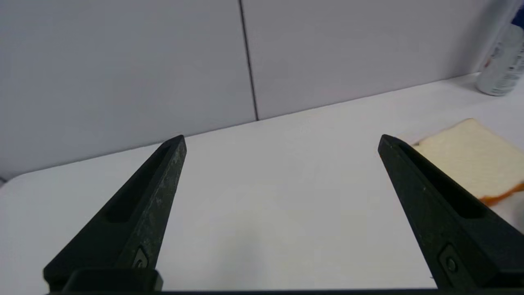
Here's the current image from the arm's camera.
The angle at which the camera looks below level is 45°.
